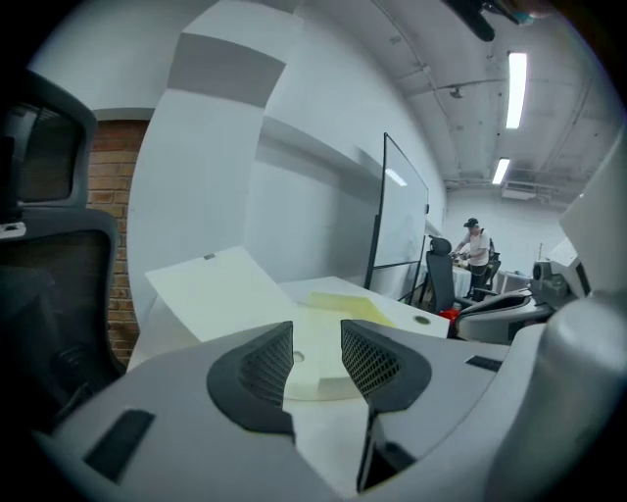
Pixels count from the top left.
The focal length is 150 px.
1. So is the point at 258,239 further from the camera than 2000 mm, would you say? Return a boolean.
false
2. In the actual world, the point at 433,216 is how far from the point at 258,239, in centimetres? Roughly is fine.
323 cm
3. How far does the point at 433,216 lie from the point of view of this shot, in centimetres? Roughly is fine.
244 cm
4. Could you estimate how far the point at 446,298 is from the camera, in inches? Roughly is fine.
38 in
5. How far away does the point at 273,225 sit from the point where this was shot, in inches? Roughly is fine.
30 in
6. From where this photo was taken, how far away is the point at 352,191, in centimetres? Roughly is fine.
106 cm
